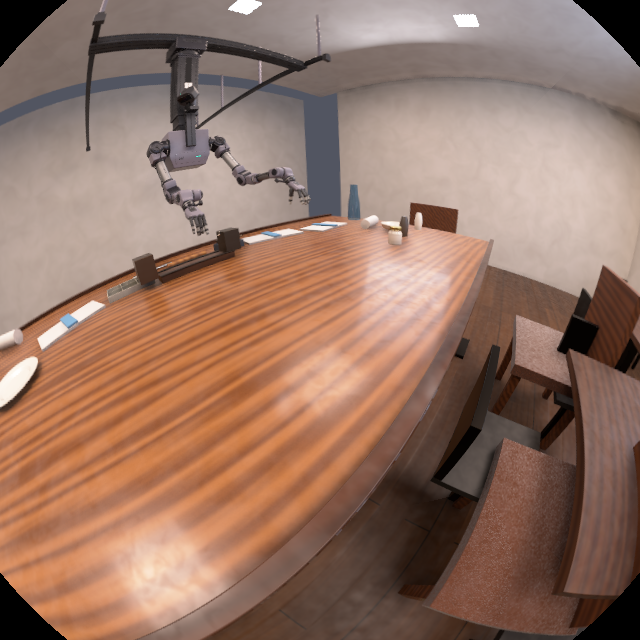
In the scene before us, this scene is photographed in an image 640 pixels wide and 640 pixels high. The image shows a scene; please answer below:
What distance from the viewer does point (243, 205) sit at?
14.449ft

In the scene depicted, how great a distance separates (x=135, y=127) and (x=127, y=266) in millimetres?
2330

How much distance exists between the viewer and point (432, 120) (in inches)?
117.01

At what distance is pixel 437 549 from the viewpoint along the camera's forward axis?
1.969 ft

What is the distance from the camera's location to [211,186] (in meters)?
3.73

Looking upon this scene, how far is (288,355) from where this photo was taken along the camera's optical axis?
44.7 cm

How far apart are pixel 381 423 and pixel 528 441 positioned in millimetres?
780

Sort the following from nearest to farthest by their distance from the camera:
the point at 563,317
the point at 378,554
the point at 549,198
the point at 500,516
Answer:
the point at 500,516, the point at 378,554, the point at 563,317, the point at 549,198

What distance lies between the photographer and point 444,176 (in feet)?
11.15

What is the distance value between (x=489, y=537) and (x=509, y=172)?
14.861 ft

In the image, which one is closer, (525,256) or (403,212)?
(525,256)

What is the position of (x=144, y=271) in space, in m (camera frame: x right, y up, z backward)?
(-0.668, 0.185, -0.757)

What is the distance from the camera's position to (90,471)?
200mm

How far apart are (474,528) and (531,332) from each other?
116.0cm

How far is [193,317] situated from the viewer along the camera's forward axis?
587 mm

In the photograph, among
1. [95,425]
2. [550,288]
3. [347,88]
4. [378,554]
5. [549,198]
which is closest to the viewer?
[95,425]

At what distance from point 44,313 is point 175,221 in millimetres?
3430

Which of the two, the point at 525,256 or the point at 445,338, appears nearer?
the point at 445,338

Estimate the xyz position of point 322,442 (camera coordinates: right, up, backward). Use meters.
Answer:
(0.003, -0.158, -0.289)

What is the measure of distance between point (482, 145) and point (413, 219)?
247.1cm

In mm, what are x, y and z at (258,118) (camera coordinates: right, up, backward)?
(-1268, 4153, -3756)

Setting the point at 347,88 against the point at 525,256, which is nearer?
the point at 525,256

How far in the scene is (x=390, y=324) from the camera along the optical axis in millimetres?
524
